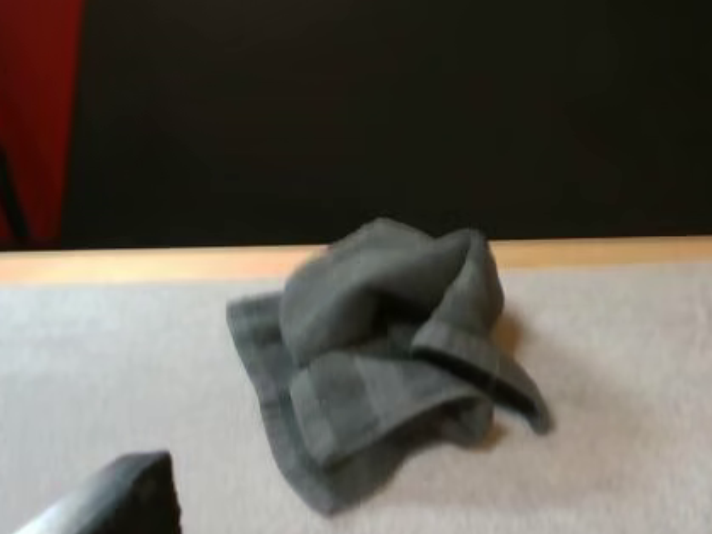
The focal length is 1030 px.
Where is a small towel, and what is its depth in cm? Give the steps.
Pixel: (371, 361)
Edge pixels: (260, 403), (502, 310)
Span in pixels = √((502 − 260)² + (403 − 310)²) = 259 px
Physical span ≈ 18.8 cm
Depth = focal length × physical span / span in pixels = 1030 × 18.8 / 259 = 74.8 cm
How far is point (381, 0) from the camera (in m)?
1.287
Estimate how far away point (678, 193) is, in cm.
138.3
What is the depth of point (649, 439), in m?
0.678
